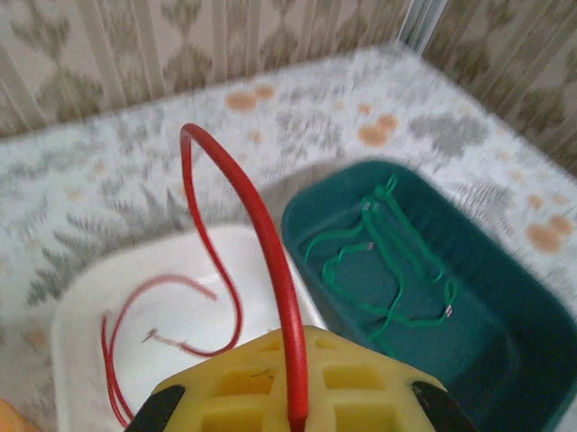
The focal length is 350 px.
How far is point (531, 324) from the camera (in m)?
0.304
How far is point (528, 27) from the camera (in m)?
0.502
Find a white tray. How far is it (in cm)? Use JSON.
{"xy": [183, 315], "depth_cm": 29.3}
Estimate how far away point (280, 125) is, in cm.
45.2
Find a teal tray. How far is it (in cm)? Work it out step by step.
Location: (503, 351)
Edge pixels: (391, 350), (489, 238)
Span in pixels = √((489 − 391)² + (350 − 238)²) = 149 px
Physical span ≈ 13.2 cm
Distance = focal length × physical span / span in pixels = 350 × 13.2 / 149 = 31.0 cm
